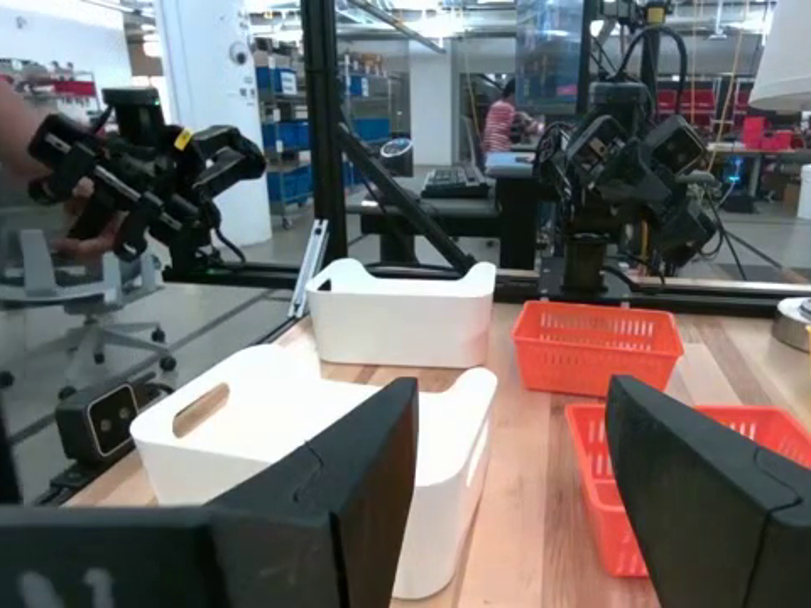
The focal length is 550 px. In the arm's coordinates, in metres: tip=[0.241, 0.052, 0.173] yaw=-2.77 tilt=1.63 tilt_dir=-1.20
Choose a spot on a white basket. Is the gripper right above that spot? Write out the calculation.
White basket: at (391, 321)
Where the gripper would land: below the picture
Gap right in the picture ≈ -0.076 m
Gap up in the picture ≈ 0.390 m
Picture right, in the arm's axes = (cos(yaw), sin(yaw)) = (cos(-2.77), sin(-2.77)) = (-0.932, -0.363)
Picture up, in the arm's axes = (-sin(yaw), cos(yaw)) = (0.363, -0.932)
Move = gap right * picture right + gap up * picture up = -0.076 * (-0.932, -0.363) + 0.390 * (0.363, -0.932) = (0.212, -0.336) m
Goal = tip + move = (0.241, 0.052) + (0.212, -0.336) = (0.453, -0.284) m
Distance to move = sqrt(0.212^2 + (-0.336)^2) = 0.397 m
Lined up (within 0.02 m)? 0.397 >= 0.02, so no
